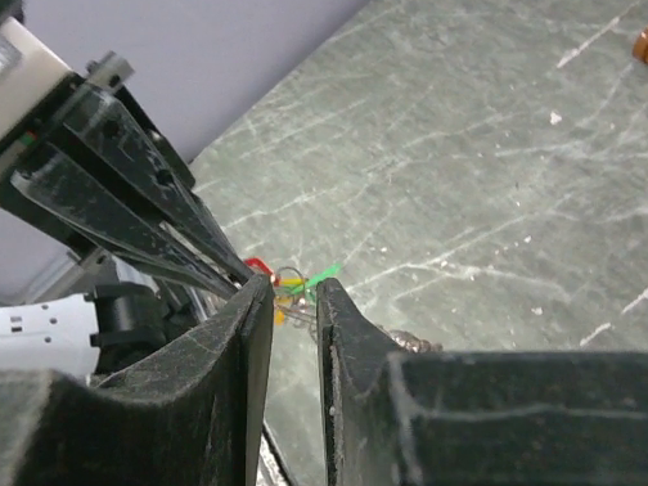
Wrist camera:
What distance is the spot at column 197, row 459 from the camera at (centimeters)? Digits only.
6.6
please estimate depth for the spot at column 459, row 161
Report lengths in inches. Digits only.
21.6
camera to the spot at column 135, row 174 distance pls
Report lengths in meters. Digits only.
0.213
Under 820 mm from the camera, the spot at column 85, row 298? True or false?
true
